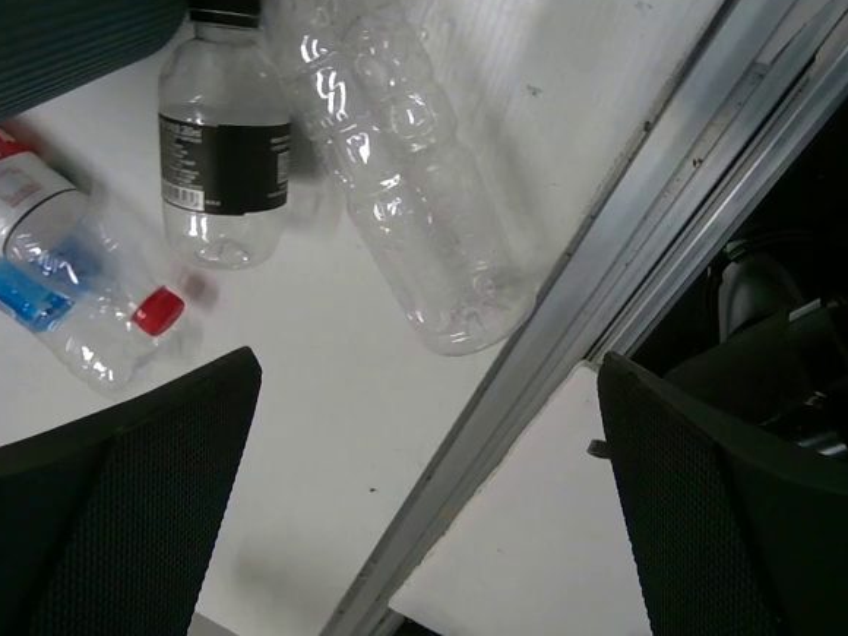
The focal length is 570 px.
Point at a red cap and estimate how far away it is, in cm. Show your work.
Pixel: (163, 307)
Opposite edges: (142, 329), (175, 296)
Size in the image = √((175 − 142)² + (329 − 296)²) = 47 px
Physical size ≈ 3.1 cm
Distance from the camera = focal length × physical size / size in the image = 570 × 3.1 / 47 = 37.6 cm
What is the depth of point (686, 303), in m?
0.292
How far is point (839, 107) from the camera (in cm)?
22.3
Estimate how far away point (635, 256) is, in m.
0.291
